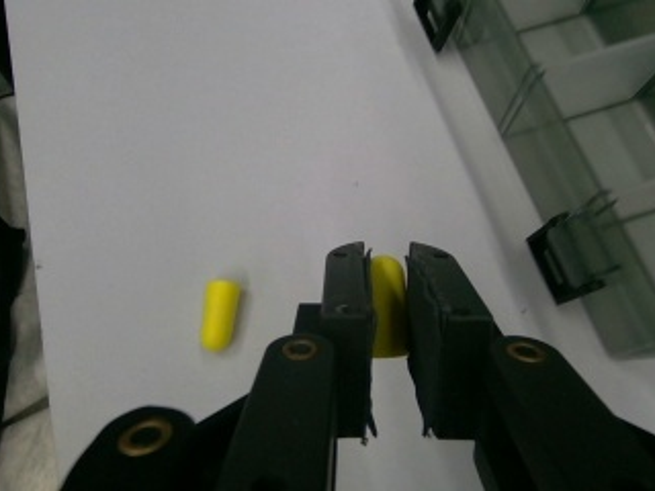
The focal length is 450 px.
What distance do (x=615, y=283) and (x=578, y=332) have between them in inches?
1.27

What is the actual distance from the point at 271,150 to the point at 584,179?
11.8 cm

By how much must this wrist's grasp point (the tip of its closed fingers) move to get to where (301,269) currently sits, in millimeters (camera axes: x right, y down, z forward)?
(-22, 3, 60)

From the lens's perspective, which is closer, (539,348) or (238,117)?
(539,348)

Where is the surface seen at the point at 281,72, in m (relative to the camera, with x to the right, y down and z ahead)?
(-0.020, -0.078, 0.200)

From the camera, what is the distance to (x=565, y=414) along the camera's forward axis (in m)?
0.053

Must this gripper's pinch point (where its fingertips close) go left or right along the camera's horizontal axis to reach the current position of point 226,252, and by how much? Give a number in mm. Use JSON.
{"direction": "left", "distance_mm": 52}

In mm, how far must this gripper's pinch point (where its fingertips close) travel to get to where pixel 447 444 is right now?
77

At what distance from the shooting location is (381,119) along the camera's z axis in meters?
0.190

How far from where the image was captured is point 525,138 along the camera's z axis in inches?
6.33

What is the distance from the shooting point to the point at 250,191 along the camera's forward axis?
18.3cm

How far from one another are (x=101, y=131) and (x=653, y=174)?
23.2 cm

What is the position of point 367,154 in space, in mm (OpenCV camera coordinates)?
(17, -38, 185)

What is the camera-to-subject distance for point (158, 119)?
19.6 centimetres

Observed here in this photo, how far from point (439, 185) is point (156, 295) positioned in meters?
0.119

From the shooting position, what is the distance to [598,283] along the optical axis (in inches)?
5.30

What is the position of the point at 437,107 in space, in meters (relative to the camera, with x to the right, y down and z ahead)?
(0.047, -0.060, 0.190)

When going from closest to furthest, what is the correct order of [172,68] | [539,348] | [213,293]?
[539,348], [213,293], [172,68]

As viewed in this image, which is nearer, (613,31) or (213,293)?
(213,293)

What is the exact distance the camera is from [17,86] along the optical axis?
20.5 centimetres

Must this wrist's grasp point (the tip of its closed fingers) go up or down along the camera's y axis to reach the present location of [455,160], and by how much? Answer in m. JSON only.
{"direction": "up", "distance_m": 0.042}

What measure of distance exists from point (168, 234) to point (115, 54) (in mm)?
96

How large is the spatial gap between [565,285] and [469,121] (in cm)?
7.9

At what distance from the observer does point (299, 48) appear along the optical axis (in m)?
0.204

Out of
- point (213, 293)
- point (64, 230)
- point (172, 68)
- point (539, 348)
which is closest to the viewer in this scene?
point (539, 348)

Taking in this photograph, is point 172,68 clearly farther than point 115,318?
Yes

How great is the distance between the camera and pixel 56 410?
16.2 centimetres
